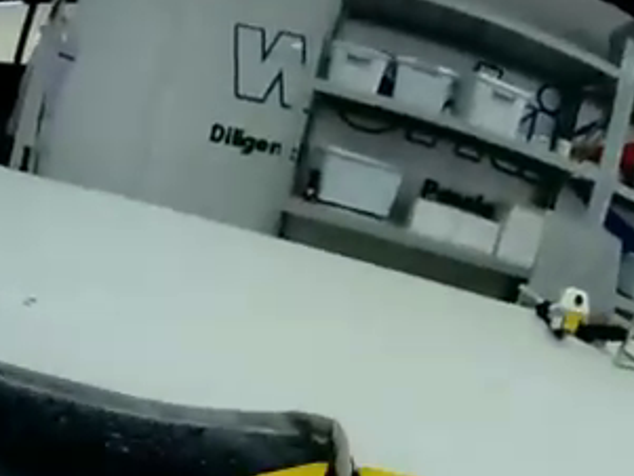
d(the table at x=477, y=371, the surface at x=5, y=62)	164 inches.
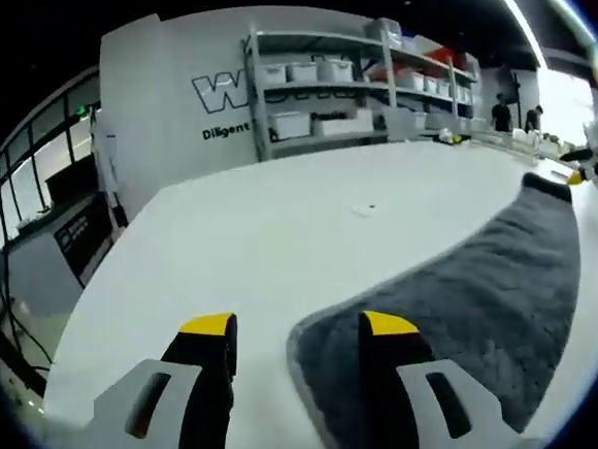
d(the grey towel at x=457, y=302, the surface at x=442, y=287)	1 inch.
